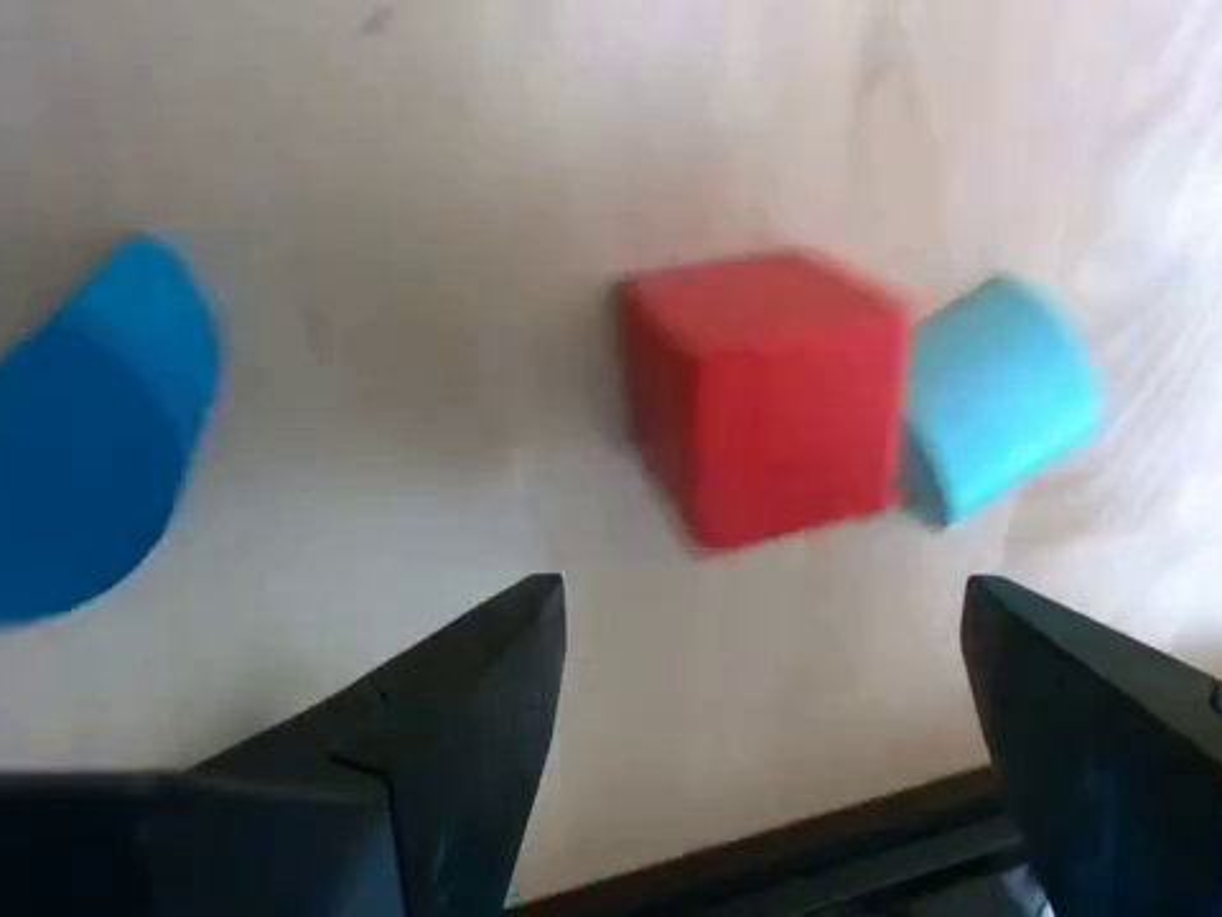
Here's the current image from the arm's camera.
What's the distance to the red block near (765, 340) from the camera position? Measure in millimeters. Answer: 95 mm
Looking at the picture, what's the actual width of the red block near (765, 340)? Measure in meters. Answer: 0.04 m
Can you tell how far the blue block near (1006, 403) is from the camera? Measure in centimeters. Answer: 13 cm
